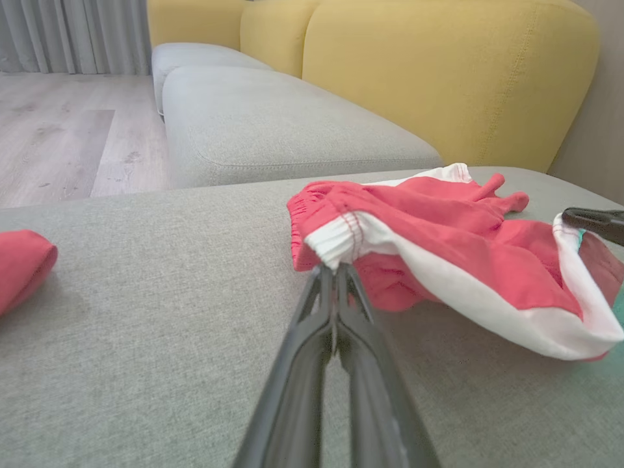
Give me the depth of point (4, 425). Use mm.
131 mm
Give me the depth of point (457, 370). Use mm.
175 mm
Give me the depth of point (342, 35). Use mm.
1177 mm
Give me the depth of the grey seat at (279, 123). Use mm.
658 mm
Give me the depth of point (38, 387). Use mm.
146 mm
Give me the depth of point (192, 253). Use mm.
242 mm
